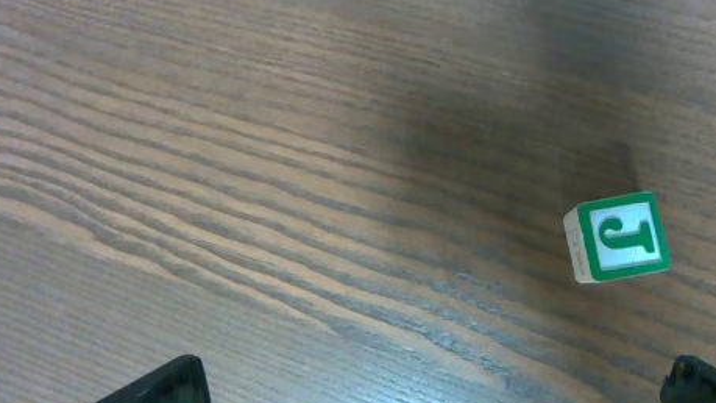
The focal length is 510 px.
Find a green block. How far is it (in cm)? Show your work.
Location: (616, 236)
Edges: (609, 198), (624, 276)
Span in the image = sqrt((624 - 609)^2 + (276 - 198)^2) = 79 px
Physical span ≈ 2.9 cm
Distance from the camera = focal length * physical span / span in the image = 510 * 2.9 / 79 = 18.7 cm
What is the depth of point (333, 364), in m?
0.220
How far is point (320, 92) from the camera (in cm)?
23.9
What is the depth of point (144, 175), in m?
0.241
